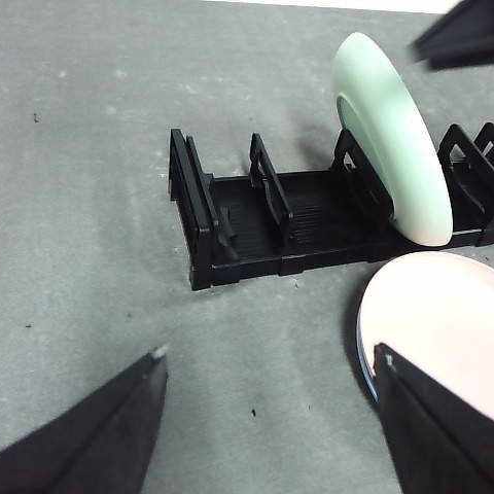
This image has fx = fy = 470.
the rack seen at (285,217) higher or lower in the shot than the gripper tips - higher
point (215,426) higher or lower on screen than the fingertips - lower
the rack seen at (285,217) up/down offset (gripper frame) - down 1.6 inches
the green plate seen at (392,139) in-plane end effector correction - right 3.4 inches and up 1.0 inches
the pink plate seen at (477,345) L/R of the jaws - right
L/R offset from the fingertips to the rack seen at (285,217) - right 0.4 inches
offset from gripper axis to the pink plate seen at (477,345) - right 7.0 inches and down 6.0 inches
